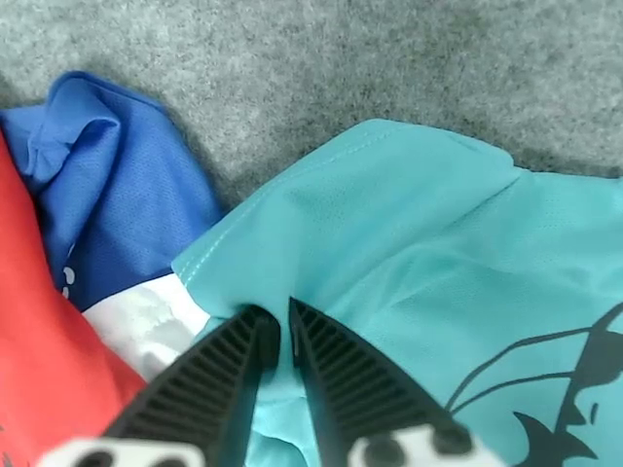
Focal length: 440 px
> How distant is point (x=377, y=204) from the blue shirt seen at (x=108, y=195) (cm)? Round it. Answer in JSON.
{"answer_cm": 11}
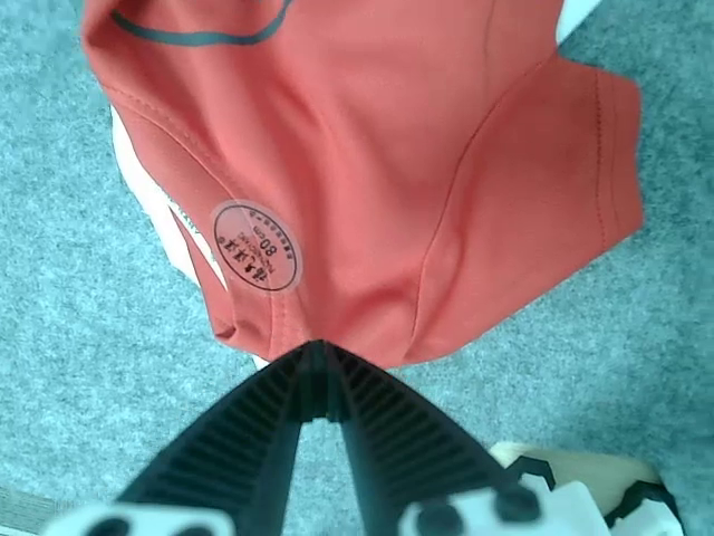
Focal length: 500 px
> How distant is the round sticker seen at (x=258, y=246) from point (x=474, y=274) (cm)? Round it. Answer in JSON.
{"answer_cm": 9}
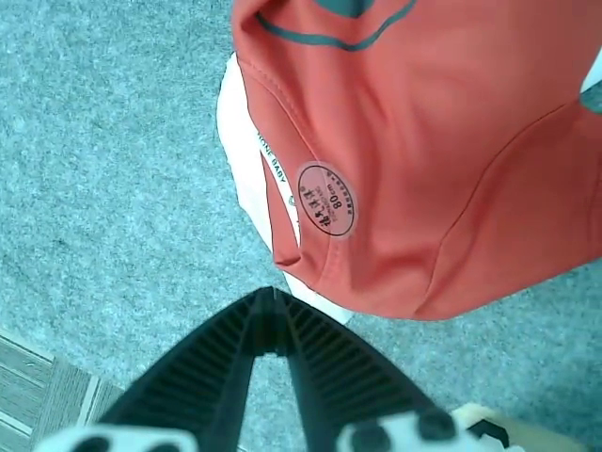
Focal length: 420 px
> How distant is the white garment seen at (x=240, y=122) from the grey felt table seen at (x=93, y=141) (cm)? Round it. Answer in JSON.
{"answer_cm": 11}
